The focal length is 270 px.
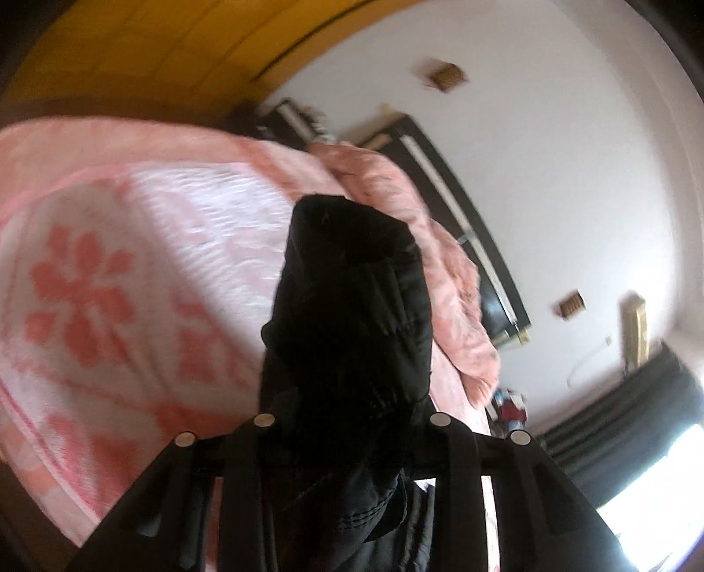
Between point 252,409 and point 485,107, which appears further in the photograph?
point 485,107

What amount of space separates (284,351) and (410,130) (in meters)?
1.97

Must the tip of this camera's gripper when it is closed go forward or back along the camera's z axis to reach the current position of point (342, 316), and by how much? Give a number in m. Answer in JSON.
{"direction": "back", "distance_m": 0.048}

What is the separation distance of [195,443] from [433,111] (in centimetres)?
211.1

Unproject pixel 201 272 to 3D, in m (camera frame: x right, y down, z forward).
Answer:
(-0.165, -0.029, 0.263)

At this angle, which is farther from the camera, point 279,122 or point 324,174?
point 279,122

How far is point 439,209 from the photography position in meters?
1.76

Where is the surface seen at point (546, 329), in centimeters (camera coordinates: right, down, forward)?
(172.0, 27.1, 192.3)

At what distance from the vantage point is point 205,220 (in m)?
0.31

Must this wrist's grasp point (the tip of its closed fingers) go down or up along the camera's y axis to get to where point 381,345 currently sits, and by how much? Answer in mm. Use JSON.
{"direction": "up", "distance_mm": 21}

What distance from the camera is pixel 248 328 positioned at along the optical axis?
11.26 inches

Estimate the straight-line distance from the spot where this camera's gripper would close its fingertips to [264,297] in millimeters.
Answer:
238

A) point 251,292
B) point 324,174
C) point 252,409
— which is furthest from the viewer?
point 324,174

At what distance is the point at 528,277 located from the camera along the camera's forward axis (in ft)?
5.94

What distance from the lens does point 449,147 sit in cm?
160.7

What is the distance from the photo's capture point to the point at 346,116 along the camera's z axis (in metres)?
1.67

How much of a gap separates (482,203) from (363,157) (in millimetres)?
1117

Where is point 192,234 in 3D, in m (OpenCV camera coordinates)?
(-0.189, -0.076, 0.274)

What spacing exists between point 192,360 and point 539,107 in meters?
2.43

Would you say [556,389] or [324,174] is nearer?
[324,174]

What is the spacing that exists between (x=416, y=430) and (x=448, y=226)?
191.9 cm

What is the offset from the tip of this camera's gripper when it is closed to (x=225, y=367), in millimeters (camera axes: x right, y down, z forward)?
(-120, 31, 103)

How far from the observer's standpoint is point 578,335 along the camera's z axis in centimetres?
186.0

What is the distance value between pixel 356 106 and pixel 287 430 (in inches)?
83.74

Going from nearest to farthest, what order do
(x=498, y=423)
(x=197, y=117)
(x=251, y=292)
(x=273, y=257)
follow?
(x=251, y=292), (x=273, y=257), (x=197, y=117), (x=498, y=423)

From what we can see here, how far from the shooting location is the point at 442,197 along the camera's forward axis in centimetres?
172.6

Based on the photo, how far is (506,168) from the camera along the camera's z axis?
1.56 meters
